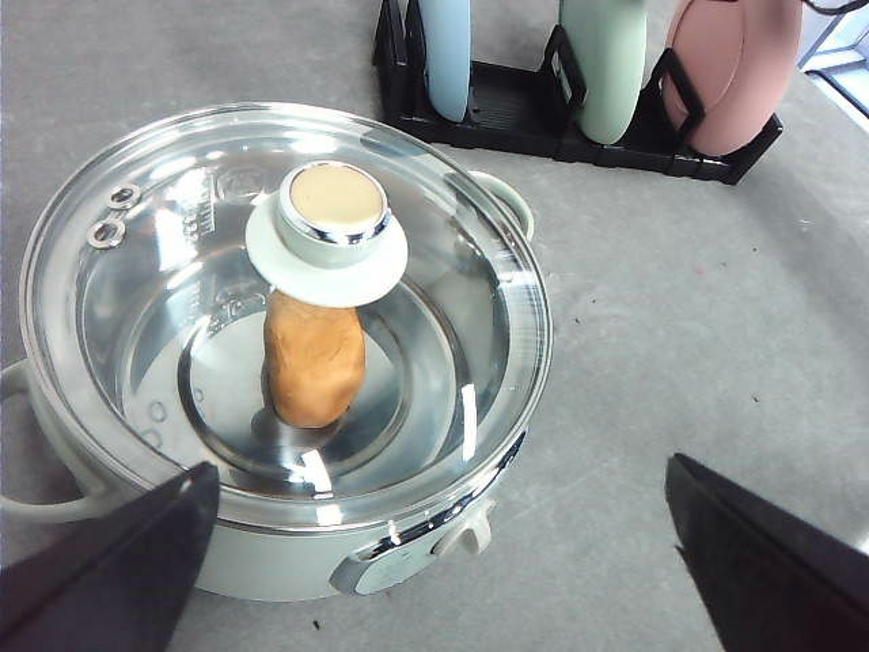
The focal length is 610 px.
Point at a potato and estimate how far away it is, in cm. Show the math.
Location: (315, 345)
Edge pixels: (266, 359), (364, 359)
Span in pixels = 364 - 266 = 98 px
True span: about 5.2 cm
Depth = focal length * true span / span in pixels = 610 * 5.2 / 98 = 32.4 cm
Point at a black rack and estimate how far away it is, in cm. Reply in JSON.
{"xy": [520, 109], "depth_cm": 64.5}
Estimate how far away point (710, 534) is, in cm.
10.3
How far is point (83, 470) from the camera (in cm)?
24.2
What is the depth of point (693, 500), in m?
0.112
